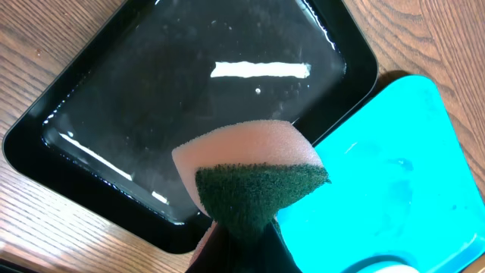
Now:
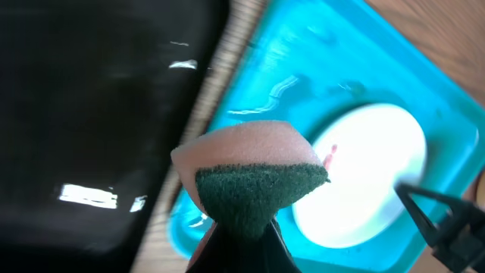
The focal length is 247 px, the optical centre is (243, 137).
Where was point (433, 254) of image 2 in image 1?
out of view
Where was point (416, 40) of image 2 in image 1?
[462, 145]
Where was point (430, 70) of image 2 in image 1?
[465, 172]
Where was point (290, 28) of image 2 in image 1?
[384, 104]
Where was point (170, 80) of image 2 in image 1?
[289, 109]
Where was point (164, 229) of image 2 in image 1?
hidden
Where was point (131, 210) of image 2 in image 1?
hidden
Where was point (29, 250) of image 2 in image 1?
[124, 198]
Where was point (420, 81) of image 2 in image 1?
[452, 176]
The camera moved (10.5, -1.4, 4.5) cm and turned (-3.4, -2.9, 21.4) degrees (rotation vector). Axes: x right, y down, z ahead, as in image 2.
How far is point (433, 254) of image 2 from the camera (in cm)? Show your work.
Same point in image 1: out of view, so can't triangulate
Depth by eye ≈ 27.0 cm
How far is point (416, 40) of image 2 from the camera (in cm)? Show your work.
Same point in image 1: (462, 145)
Lens distortion: small
With the camera's turn undone = (462, 145) rotated by (3.4, 2.9, -21.4) degrees = (472, 43)
Parallax in x = 472 − 416 = 56 px
Pixels from centre = 472 − 243 = 229 px
Depth = (focal length × move right − pixels from centre × move ahead) ÷ parallax = (247 × 10.5 − 229 × 4.5) ÷ 56 = (2593.5 − 1030.5) ÷ 56 = 1563 ÷ 56 = 27.9 cm
